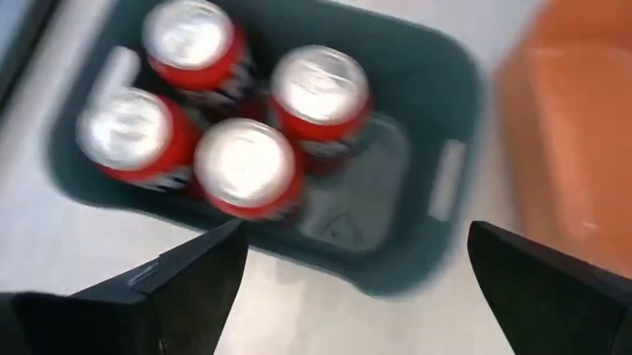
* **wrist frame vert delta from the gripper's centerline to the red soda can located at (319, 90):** Up 0.040 m.
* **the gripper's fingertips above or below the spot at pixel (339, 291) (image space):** Above.
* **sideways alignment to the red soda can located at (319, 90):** Left 0.010 m.
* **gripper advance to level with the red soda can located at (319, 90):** 0.120 m.
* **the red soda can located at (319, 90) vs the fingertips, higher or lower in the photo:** Higher.
